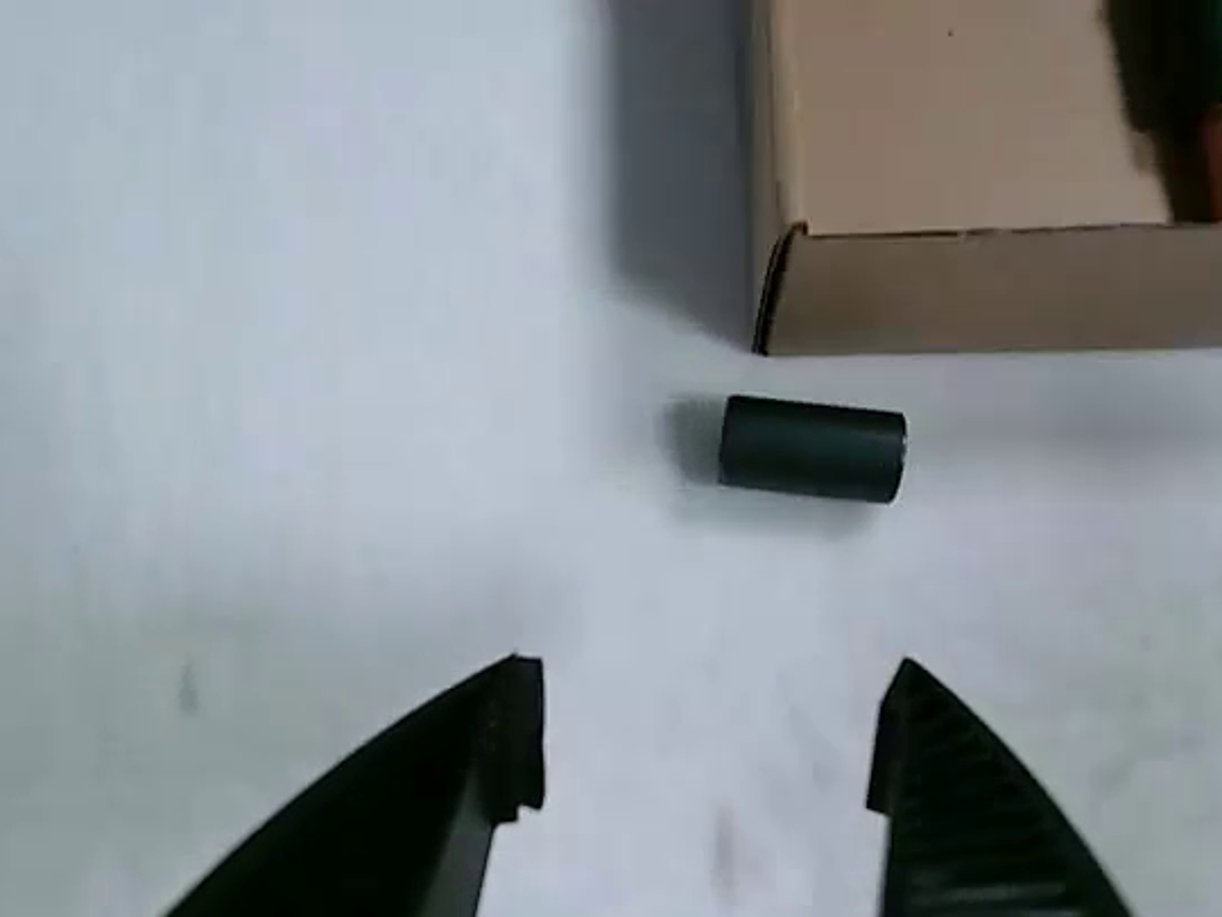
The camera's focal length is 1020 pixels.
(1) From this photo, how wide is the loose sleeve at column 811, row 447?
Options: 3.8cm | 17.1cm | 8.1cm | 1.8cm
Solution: 1.8cm
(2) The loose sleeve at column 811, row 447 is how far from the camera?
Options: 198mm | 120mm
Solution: 198mm
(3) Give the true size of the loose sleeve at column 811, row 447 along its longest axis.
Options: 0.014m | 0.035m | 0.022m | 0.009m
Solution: 0.035m
